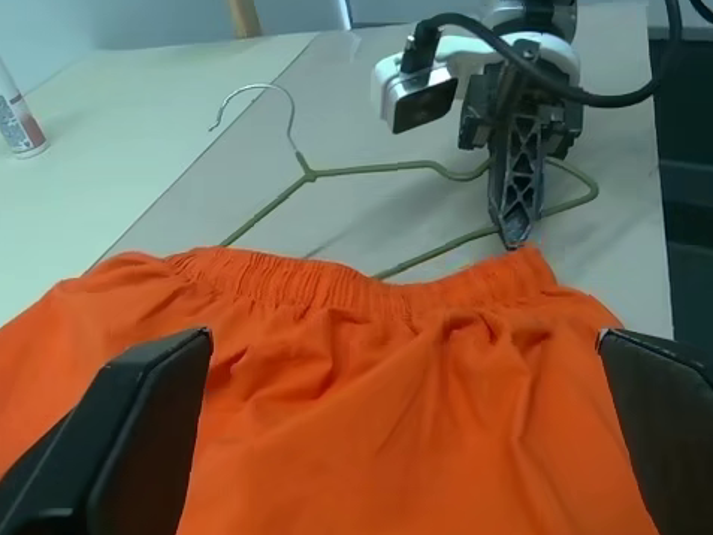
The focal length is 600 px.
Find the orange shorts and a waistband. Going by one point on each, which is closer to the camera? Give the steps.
Orange shorts: pixel (411, 474), depth: about 25.0 cm
Waistband: pixel (510, 278), depth: about 32.2 cm
Compare the depths: 25.0 < 32.2
Closer: orange shorts
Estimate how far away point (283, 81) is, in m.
0.681
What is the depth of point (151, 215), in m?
0.499
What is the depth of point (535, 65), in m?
0.314
